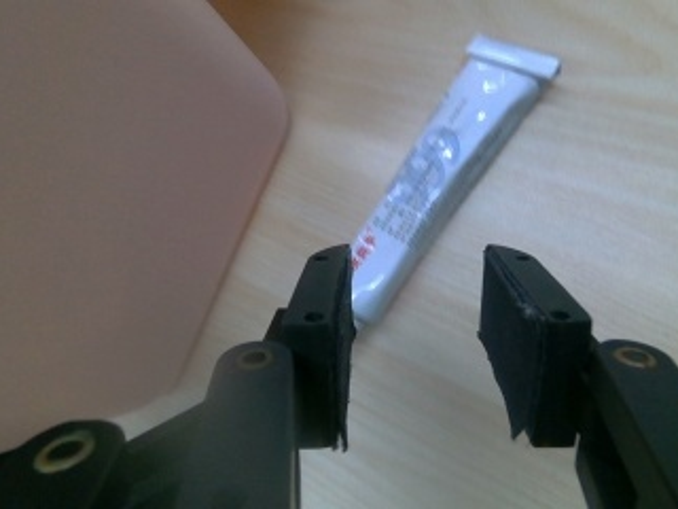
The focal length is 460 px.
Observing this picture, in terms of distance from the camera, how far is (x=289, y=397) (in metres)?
0.063

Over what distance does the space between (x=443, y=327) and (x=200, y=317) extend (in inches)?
3.92

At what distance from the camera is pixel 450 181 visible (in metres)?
0.158

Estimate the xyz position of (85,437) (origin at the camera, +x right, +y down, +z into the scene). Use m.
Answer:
(-0.031, 0.023, 0.060)

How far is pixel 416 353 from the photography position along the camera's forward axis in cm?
17.0

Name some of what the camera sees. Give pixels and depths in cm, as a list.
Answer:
- box wall (68, 213): 12.7 cm
- tube (448, 168): 15.8 cm

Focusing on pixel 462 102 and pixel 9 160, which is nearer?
pixel 9 160

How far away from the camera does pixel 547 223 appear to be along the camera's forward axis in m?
0.159

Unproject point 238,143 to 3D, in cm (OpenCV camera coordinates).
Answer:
(-3.6, -4.1, 17.2)

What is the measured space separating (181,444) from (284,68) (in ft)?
0.567

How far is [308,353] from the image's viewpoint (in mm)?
74

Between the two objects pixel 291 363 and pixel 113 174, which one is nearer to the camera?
pixel 291 363

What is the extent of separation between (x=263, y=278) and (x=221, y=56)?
0.280ft

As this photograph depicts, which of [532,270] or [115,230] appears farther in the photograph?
[115,230]

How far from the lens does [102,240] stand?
140mm

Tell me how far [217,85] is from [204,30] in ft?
0.057

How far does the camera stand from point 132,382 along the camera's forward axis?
0.573ft

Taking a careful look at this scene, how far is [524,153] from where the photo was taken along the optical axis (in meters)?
0.164
